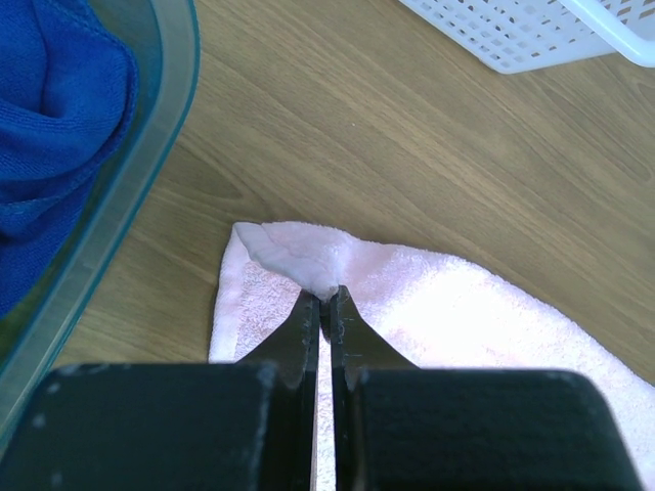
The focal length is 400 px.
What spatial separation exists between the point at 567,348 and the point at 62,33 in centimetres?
37.4

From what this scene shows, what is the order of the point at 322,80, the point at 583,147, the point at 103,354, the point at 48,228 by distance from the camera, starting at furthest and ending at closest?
the point at 583,147 → the point at 322,80 → the point at 103,354 → the point at 48,228

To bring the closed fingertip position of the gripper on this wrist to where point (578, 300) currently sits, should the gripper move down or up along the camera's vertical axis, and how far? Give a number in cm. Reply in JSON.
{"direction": "down", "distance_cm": 3.0}

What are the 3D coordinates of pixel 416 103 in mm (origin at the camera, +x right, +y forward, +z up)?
(60, 287, 100)

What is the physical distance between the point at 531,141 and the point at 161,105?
28.5cm

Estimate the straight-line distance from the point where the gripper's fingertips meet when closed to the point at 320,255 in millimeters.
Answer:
78

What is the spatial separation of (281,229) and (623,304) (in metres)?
0.315

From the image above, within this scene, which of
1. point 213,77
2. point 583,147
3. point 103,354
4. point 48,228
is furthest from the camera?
point 583,147

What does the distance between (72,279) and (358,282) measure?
0.496 ft

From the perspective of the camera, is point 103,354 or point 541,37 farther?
point 541,37

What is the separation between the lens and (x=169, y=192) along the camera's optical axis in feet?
0.733

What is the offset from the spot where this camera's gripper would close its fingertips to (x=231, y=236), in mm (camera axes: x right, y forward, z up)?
(-56, 82, 22)

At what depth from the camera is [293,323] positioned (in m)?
0.105

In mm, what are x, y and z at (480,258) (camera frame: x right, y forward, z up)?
(110, 297, -11)

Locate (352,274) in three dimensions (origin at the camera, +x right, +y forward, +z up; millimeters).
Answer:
(12, 245, -19)

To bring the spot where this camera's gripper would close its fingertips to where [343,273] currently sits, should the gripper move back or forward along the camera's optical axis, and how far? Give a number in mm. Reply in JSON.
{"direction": "forward", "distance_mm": 92}

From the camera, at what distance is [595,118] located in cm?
35.5

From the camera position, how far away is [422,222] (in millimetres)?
281

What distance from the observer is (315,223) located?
0.252m

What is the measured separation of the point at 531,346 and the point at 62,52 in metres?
0.338

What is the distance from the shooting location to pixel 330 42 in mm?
265

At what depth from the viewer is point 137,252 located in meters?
0.215

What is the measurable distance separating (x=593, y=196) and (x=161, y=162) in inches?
13.76

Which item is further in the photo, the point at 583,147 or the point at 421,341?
the point at 583,147

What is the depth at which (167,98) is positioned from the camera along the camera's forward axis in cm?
15.8

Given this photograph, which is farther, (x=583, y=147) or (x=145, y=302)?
(x=583, y=147)

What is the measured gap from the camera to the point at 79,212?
18.6 centimetres
